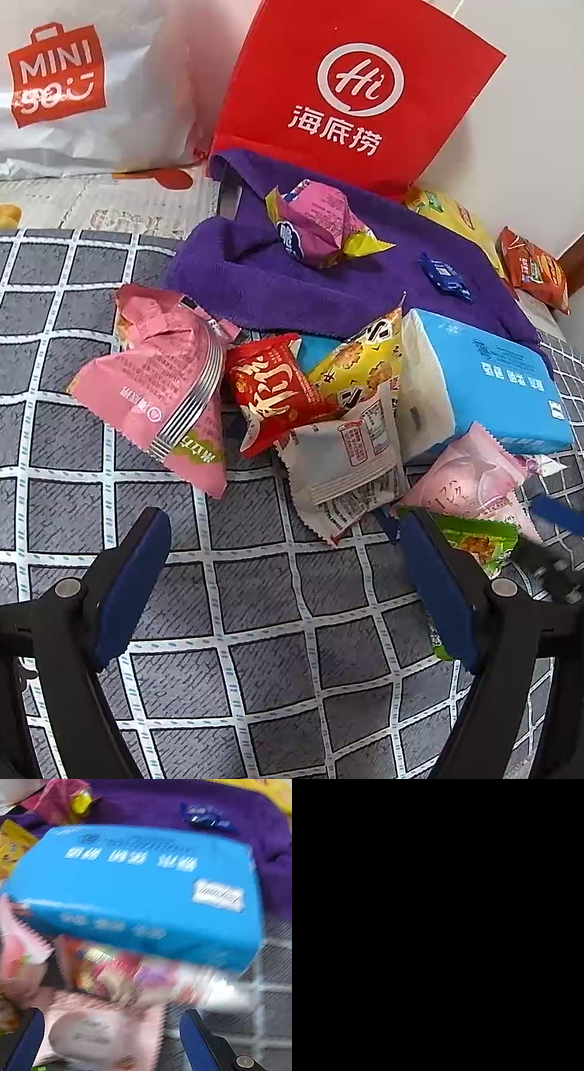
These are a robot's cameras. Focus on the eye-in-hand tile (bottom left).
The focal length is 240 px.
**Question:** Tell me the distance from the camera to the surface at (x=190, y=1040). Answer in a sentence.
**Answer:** The distance between the lens and the surface at (x=190, y=1040) is 9.8 cm.

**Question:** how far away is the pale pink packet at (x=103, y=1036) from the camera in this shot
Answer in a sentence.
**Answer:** The range from the camera to the pale pink packet at (x=103, y=1036) is 11.5 cm.

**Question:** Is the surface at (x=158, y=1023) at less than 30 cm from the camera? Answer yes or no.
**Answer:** yes

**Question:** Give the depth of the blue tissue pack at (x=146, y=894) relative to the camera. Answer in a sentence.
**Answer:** The image puts the blue tissue pack at (x=146, y=894) at a depth of 12.3 cm.

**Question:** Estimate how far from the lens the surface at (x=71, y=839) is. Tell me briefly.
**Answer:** The surface at (x=71, y=839) sits 15.5 cm from the camera.

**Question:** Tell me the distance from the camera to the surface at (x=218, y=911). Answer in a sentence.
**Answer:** The image puts the surface at (x=218, y=911) at a depth of 11.7 cm.

